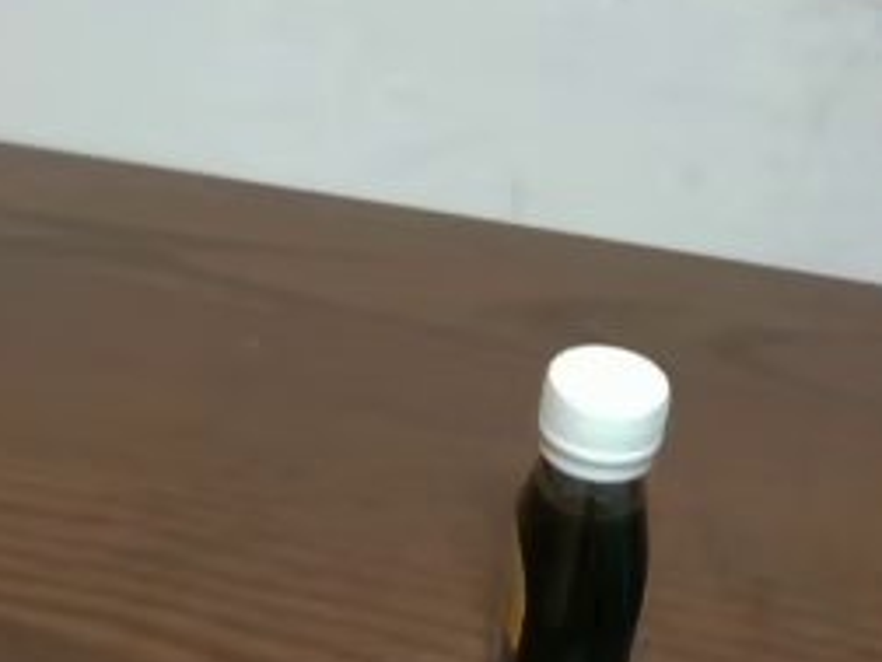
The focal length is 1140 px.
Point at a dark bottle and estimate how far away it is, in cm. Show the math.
Location: (603, 401)
Edge pixels: (517, 548), (645, 567)
Span in the image = sqrt((645 - 517)^2 + (567 - 548)^2) = 129 px
True span: about 3.2 cm
Distance = focal length * true span / span in the image = 1140 * 3.2 / 129 = 28.3 cm
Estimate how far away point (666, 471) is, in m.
0.440
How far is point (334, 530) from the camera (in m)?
0.383
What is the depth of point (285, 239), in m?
0.571
